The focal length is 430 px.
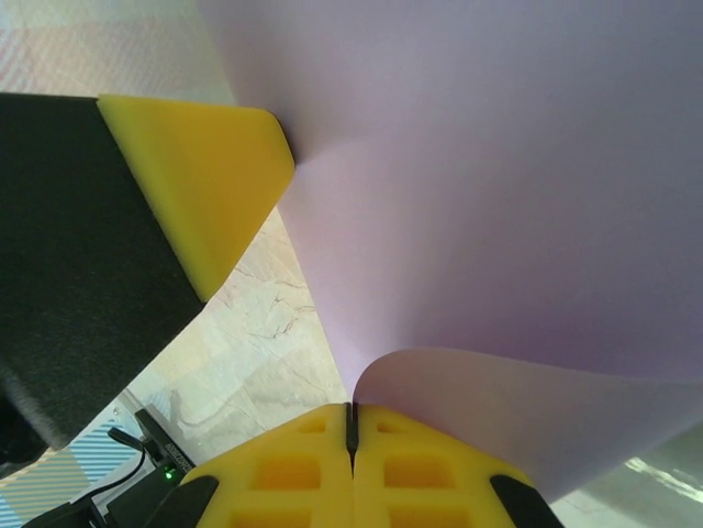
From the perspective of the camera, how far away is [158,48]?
12.0 cm

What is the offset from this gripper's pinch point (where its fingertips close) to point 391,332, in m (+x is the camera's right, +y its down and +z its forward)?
(0.009, -0.020, 0.007)

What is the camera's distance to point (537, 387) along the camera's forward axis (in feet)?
0.24

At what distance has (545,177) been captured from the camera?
60mm

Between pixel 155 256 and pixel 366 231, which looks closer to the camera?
pixel 155 256

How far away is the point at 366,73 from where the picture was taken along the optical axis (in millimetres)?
74

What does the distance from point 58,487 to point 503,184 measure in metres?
0.75

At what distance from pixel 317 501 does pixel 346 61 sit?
0.07 m

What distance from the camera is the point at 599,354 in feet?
0.22

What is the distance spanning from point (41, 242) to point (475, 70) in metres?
0.07

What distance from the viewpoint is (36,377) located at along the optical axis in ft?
0.21

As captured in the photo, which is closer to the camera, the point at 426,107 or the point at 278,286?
the point at 426,107

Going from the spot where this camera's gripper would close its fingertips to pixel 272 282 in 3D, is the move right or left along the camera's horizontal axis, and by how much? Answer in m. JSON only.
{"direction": "left", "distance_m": 0.023}

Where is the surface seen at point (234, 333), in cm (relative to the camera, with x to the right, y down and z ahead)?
(-4.4, 2.7, 17.0)

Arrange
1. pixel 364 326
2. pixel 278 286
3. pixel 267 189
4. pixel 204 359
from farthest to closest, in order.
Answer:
1. pixel 204 359
2. pixel 278 286
3. pixel 364 326
4. pixel 267 189

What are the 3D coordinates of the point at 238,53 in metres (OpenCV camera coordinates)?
(-0.024, -0.047, 0.096)

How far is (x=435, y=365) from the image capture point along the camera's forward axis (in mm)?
86

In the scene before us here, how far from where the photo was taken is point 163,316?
0.07 meters

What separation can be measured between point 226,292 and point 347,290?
0.07 m

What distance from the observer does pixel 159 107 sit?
64mm

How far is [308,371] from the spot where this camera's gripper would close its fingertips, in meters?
0.05

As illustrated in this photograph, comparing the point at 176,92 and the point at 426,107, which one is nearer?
the point at 426,107

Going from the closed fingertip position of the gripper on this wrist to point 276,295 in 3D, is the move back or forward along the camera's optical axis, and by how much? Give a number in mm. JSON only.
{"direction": "forward", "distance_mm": 39}

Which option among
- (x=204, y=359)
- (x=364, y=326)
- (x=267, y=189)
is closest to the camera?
(x=267, y=189)

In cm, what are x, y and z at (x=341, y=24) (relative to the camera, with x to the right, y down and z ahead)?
(-0.1, -4.1, 7.3)

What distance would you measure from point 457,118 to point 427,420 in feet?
0.19
